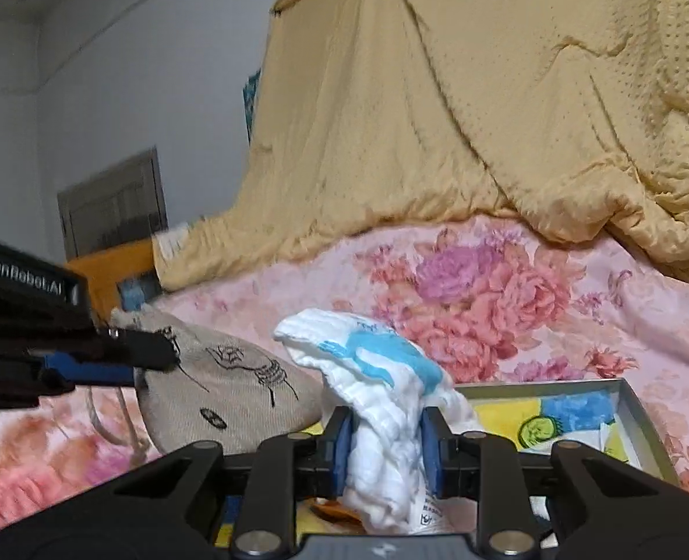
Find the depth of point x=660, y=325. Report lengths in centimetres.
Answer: 36.5 cm.
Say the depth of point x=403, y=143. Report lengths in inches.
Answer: 32.7 in.
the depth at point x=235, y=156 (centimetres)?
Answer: 141.1 cm.
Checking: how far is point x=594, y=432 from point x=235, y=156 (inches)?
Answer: 54.0 in.
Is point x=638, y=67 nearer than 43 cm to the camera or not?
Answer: No.
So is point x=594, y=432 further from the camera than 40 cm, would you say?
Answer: No.
